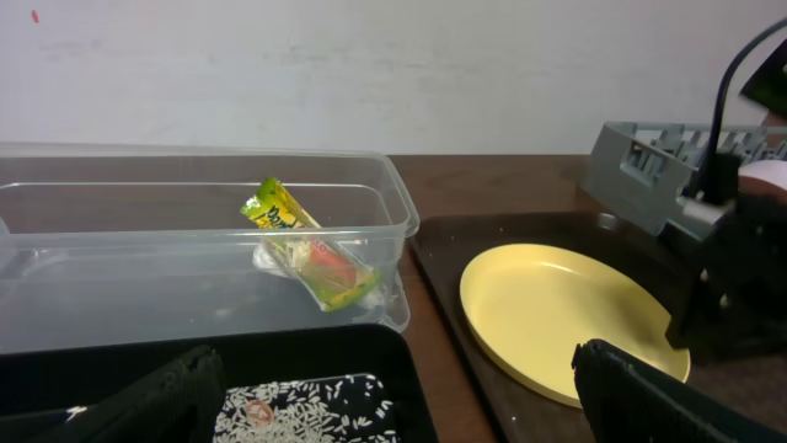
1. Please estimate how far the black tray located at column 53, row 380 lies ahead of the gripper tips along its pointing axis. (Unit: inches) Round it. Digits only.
4
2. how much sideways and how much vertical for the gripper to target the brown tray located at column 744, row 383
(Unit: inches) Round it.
11 right, then 7 down
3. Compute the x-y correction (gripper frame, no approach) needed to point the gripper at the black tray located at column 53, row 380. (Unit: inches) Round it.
8 left, then 4 down
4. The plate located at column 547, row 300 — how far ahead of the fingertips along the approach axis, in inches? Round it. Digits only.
9
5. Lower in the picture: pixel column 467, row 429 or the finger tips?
pixel column 467, row 429
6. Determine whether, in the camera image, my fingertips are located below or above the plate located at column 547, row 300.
below
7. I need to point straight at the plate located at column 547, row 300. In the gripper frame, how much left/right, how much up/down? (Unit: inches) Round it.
5 right, then 6 down
